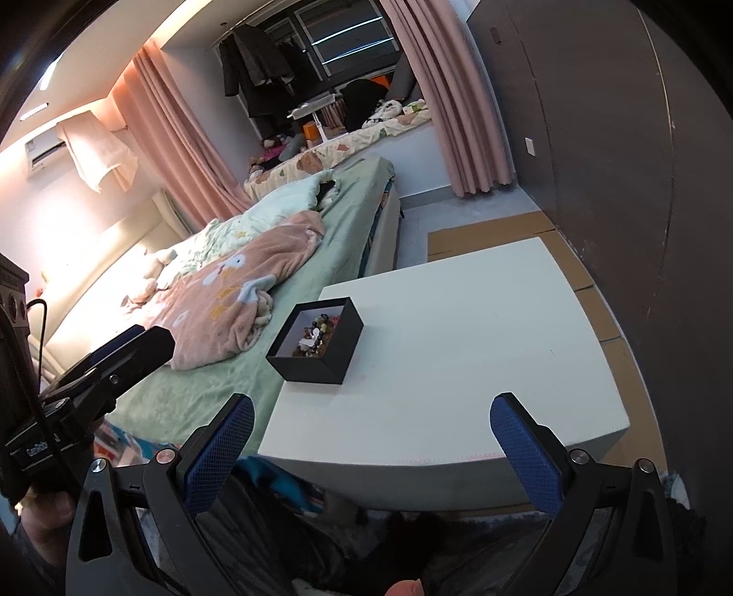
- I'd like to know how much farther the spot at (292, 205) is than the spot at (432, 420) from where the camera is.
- 70.9cm
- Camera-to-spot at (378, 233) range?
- 112.1cm
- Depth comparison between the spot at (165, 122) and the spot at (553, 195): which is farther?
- the spot at (165, 122)
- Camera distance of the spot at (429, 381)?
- 32.4cm
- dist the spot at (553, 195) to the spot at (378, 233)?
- 84.1cm
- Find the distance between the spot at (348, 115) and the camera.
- 166.5cm
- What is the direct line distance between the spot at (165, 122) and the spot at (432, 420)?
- 258.6cm
